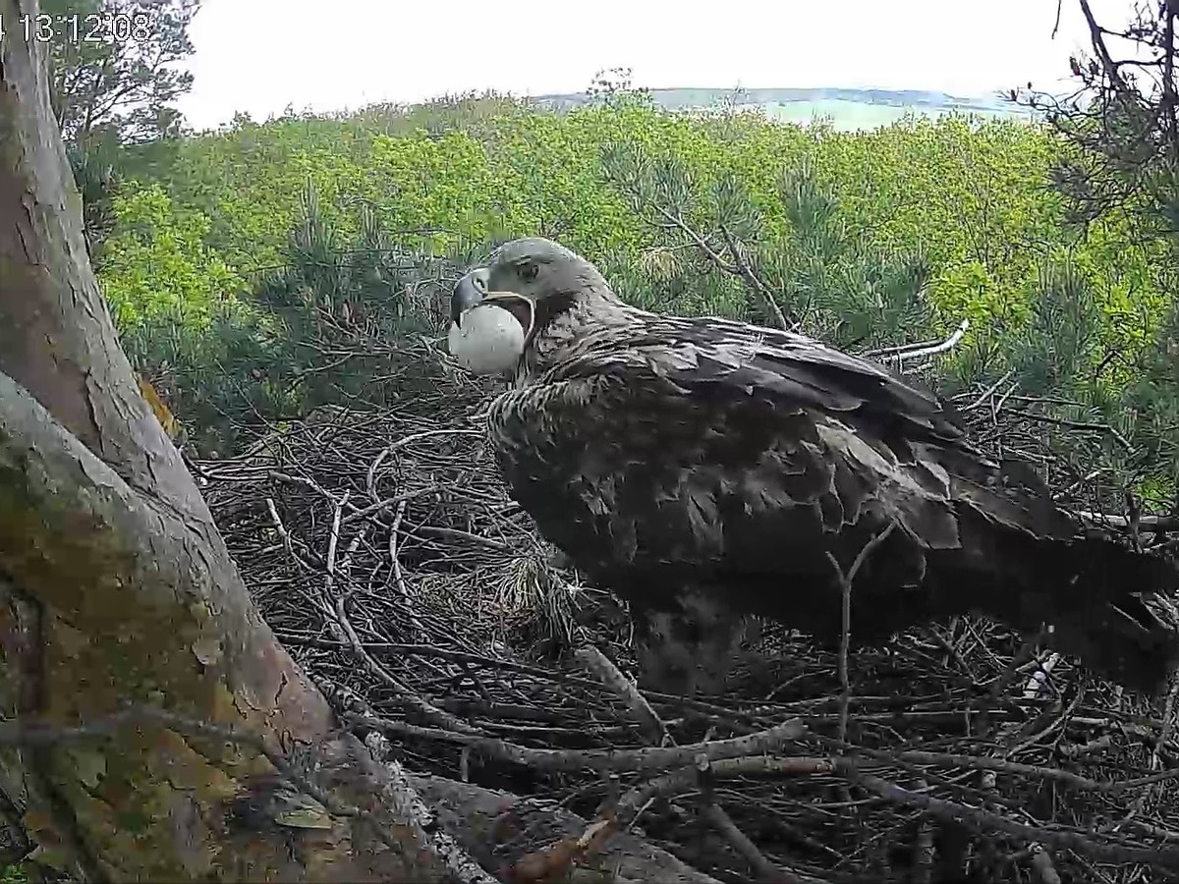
For my lab report, what is the width of the white egg near (487, 340)?
Approx. 0.2 feet.
The twig near (599, 758) or the white egg near (487, 340), farther from camera?
The white egg.
